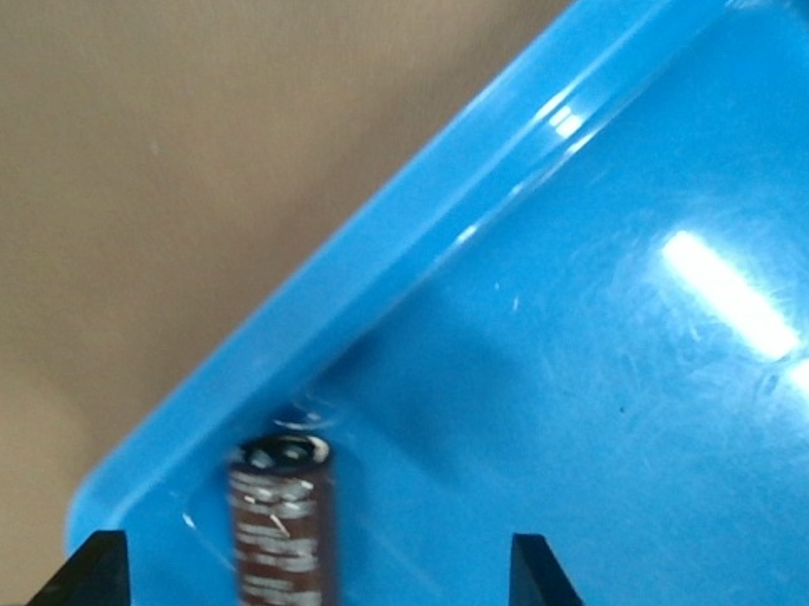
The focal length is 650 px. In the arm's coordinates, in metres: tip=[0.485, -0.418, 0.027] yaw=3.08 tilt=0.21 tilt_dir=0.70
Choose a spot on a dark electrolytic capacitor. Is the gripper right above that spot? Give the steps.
Dark electrolytic capacitor: pixel (278, 474)
Where the gripper would land: (330, 539)
Gap right in the picture ~ -0.012 m
Gap up in the picture ~ 0.021 m
Picture right, in the arm's axes = (cos(yaw), sin(yaw)) = (cos(3.08), sin(3.08)) = (-0.998, 0.062)
Picture up, in the arm's axes = (-sin(yaw), cos(yaw)) = (-0.062, -0.998)
Move = gap right * picture right + gap up * picture up = -0.012 * (-0.998, 0.062) + 0.021 * (-0.062, -0.998) = (0.011, -0.022) m
New position = tip + move = (0.485, -0.418) + (0.011, -0.022) = (0.496, -0.440) m
Length of the move = sqrt(0.011**2 + (-0.022)**2) = 0.025 m
Lined up (within 0.02 m)? 0.025 >= 0.02, so no
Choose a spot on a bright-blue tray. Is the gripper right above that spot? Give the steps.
Bright-blue tray: pixel (598, 332)
Where the gripper would land: (330, 539)
Gap right in the picture ~ 0.070 m
Gap up in the picture ~ 0.055 m
Picture right, in the arm's axes = (cos(yaw), sin(yaw)) = (cos(3.08), sin(3.08)) = (-0.998, 0.062)
Picture up, in the arm's axes = (-sin(yaw), cos(yaw)) = (-0.062, -0.998)
Move = gap right * picture right + gap up * picture up = 0.070 * (-0.998, 0.062) + 0.055 * (-0.062, -0.998) = (-0.073, -0.051) m
New position = tip + move = (0.485, -0.418) + (-0.073, -0.051) = (0.412, -0.469) m
Length of the move = sqrt((-0.073)**2 + (-0.051)**2) = 0.089 m
Lined up (within 0.02 m)? 0.089 >= 0.02, so no
